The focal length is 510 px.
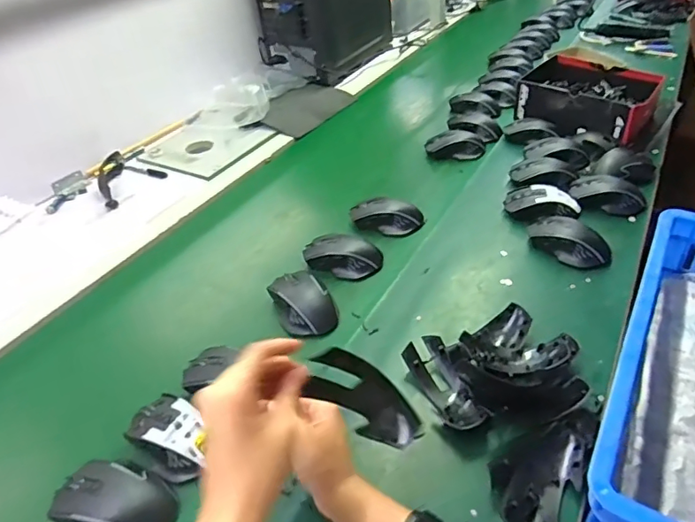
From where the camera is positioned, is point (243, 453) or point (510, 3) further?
point (510, 3)

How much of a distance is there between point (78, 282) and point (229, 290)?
0.24 metres

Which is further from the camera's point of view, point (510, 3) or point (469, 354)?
point (510, 3)

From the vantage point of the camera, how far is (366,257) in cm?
75.3

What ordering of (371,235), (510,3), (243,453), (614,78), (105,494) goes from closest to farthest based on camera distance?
(243,453) < (105,494) < (371,235) < (614,78) < (510,3)

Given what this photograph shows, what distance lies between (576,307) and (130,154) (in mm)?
905

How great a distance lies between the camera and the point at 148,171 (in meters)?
1.03

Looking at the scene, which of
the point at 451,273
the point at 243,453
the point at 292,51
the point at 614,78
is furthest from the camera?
the point at 292,51

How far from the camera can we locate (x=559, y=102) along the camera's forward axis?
3.106ft

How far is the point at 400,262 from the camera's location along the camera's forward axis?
2.480 feet

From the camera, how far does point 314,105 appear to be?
3.658ft

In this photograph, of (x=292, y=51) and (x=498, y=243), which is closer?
(x=498, y=243)

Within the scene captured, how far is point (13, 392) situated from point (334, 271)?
1.372ft

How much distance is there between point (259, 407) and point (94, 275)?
572 millimetres

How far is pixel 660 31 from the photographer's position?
4.292ft

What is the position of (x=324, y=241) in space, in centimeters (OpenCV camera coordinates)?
(-3.1, -3.3, 77.0)

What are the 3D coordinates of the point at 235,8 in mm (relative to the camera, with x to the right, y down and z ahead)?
(-257, -591, 1172)

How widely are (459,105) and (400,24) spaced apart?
0.58 m

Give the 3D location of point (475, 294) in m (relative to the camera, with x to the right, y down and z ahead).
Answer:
(0.177, 0.043, 0.694)

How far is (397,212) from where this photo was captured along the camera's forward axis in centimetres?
80.4

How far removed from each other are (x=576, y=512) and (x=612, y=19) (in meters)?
1.53

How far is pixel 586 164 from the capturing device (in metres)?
0.88

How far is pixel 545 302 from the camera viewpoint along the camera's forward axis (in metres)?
0.66
